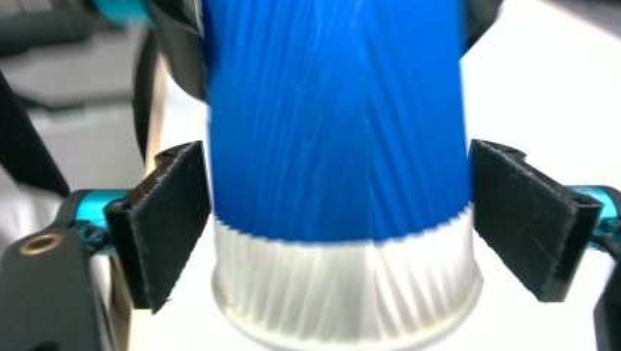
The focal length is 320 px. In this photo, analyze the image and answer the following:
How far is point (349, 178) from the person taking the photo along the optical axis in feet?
0.245

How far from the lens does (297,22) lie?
0.074 m

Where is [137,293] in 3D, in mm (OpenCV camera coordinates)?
(-39, 27, 73)

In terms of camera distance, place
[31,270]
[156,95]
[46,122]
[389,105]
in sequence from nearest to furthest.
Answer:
1. [31,270]
2. [389,105]
3. [156,95]
4. [46,122]

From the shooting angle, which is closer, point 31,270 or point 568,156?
point 31,270

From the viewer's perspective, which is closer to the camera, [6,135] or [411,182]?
[411,182]

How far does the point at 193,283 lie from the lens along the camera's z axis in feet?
0.634

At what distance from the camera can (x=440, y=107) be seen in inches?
3.24

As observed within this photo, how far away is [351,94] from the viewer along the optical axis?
2.92 inches

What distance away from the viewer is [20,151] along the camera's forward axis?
14.75 inches

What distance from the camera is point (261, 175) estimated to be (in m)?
0.080

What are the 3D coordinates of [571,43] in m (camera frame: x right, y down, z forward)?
(0.313, -0.158, 0.385)

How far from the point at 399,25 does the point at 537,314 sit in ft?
0.608

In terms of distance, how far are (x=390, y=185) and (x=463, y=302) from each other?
38 mm

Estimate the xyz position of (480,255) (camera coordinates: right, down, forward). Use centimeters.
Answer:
(10.8, 5.1, 20.3)

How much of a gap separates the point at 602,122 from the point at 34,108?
1.720 metres

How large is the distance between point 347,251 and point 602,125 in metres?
0.339

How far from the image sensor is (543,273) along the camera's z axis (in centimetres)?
7.5

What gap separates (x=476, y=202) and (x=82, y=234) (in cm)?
10.2

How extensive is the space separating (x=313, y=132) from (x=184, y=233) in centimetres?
4.5

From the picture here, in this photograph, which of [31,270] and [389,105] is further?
[389,105]

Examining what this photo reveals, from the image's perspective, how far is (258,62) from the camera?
0.079 metres

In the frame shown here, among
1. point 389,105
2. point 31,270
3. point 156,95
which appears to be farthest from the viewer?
point 156,95
